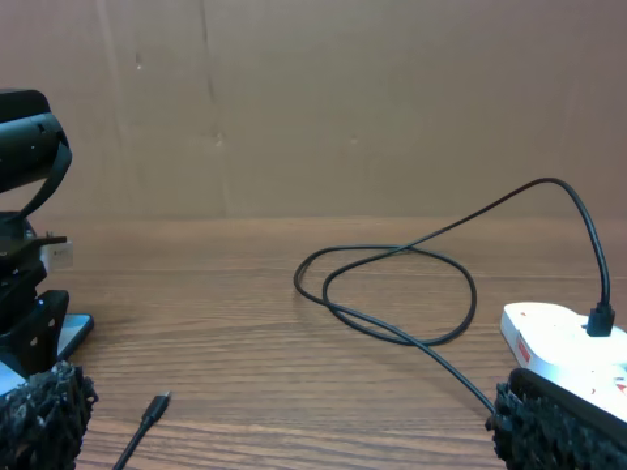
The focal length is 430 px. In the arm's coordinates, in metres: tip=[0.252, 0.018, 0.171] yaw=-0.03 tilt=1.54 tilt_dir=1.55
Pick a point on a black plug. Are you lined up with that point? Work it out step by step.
Black plug: at (600, 320)
Going straight down, the gripper lands: below the image
Offset right in the image ≈ 0.200 m
Offset up in the image ≈ 0.164 m
Image right, in the arm's axes = (cos(yaw), sin(yaw)) = (cos(-0.03), sin(-0.03)) = (1.000, -0.030)
Image up, in the arm's axes = (-sin(yaw), cos(yaw)) = (0.030, 1.000)
Move = offset right · image right + offset up · image up = 0.200 · (1.000, -0.030) + 0.164 · (0.030, 1.000) = (0.205, 0.158) m
Target = tip + move = (0.252, 0.018) + (0.205, 0.158) = (0.457, 0.176) m
Distance to move = √(0.205² + 0.158²) = 0.259 m
Lined up (within 0.02 m)? 0.259 ≥ 0.02, so no
